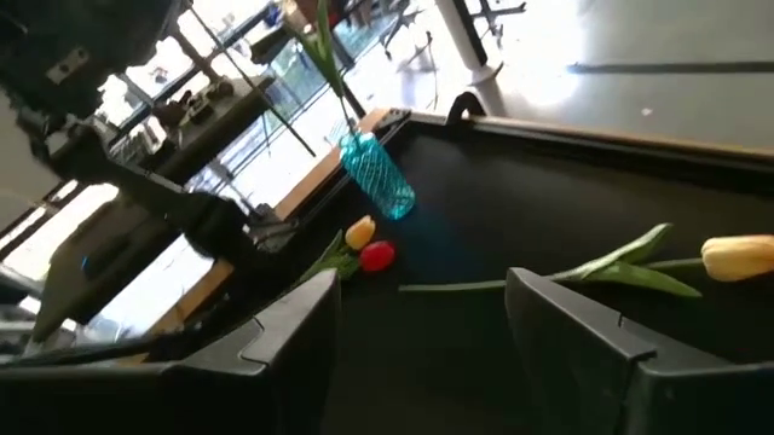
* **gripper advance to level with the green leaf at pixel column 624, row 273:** 196 mm
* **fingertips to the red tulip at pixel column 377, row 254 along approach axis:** 356 mm
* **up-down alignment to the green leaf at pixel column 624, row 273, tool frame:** Down: 103 mm
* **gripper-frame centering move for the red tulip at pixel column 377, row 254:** Left: 32 mm, then down: 163 mm
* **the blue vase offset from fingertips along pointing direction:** 403 mm
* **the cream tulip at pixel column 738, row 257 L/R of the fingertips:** Right
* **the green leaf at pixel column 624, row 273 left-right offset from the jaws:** Right: 183 mm
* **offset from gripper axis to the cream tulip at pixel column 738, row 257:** Right: 242 mm, then down: 72 mm
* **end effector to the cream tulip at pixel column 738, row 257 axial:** 162 mm
